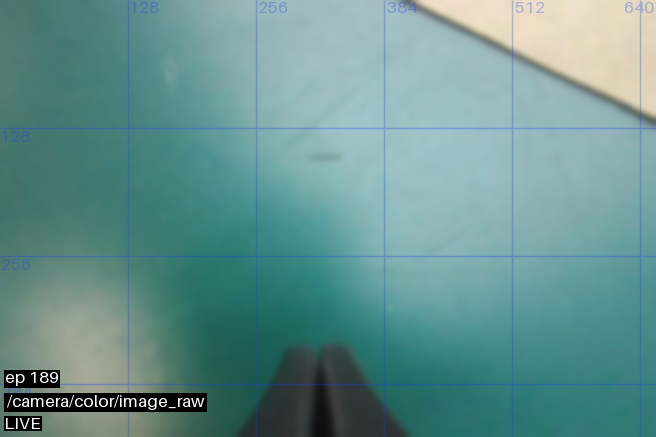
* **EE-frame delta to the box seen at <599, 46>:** 7.7 cm right; 6.8 cm up; 6.0 cm forward
